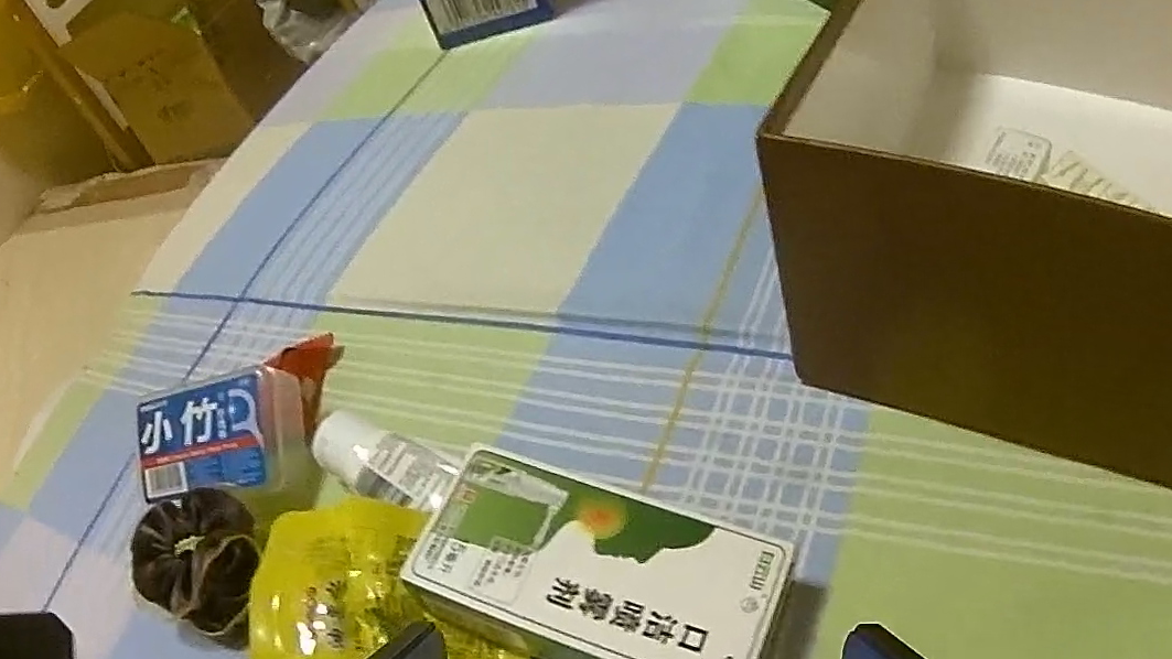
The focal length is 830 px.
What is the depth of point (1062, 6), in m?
0.347
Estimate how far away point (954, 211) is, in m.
0.212
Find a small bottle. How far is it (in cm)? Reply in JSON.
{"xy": [386, 466], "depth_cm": 31.9}
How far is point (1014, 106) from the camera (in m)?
0.387
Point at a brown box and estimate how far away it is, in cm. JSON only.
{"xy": [1152, 287], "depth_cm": 19.4}
